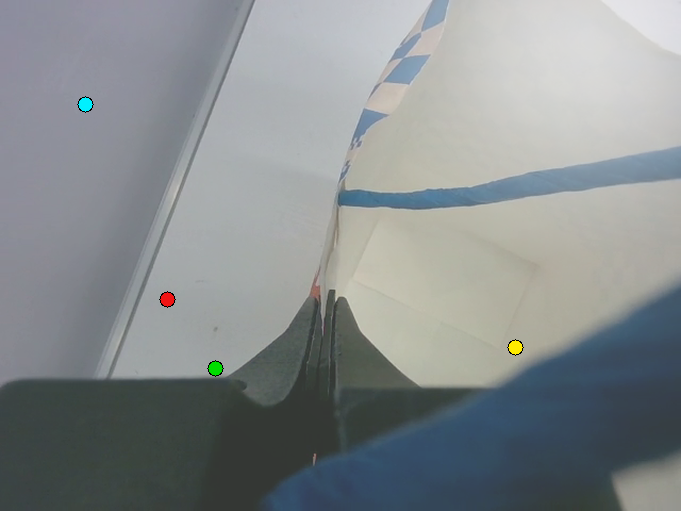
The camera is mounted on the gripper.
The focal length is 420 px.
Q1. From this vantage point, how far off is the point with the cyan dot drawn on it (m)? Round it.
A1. The point with the cyan dot drawn on it sits about 0.31 meters away.

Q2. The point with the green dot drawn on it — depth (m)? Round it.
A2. Roughly 0.39 meters.

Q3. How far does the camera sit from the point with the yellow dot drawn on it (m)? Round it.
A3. About 0.38 meters.

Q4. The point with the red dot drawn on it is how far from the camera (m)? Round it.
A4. 0.40 meters.

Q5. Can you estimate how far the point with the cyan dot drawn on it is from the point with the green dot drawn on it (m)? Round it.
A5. I'd say 0.25 meters.

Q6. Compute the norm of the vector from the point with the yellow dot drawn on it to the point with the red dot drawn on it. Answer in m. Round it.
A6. Around 0.33 meters.

